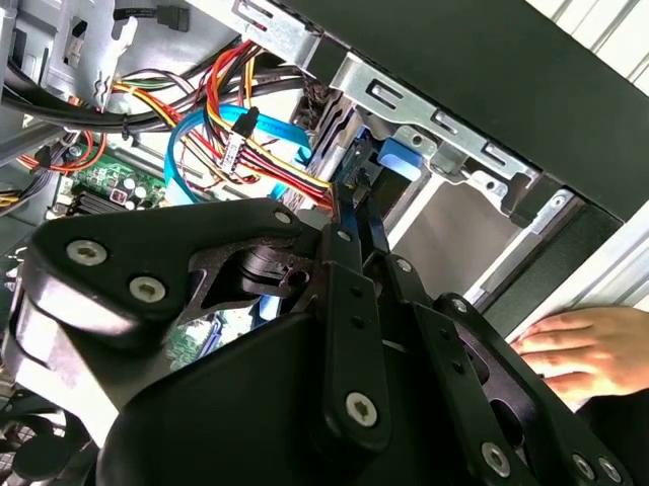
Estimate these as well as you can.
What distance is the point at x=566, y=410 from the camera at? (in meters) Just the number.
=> 0.093
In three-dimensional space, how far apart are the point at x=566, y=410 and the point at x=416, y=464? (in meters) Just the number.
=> 0.047
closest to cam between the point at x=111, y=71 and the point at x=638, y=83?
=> point at x=111, y=71
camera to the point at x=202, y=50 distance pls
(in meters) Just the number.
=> 0.273
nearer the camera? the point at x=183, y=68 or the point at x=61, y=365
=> point at x=61, y=365
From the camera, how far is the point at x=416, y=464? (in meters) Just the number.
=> 0.069
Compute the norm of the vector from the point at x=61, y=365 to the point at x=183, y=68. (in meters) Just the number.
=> 0.258
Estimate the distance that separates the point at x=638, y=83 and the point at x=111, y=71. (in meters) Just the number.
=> 0.362
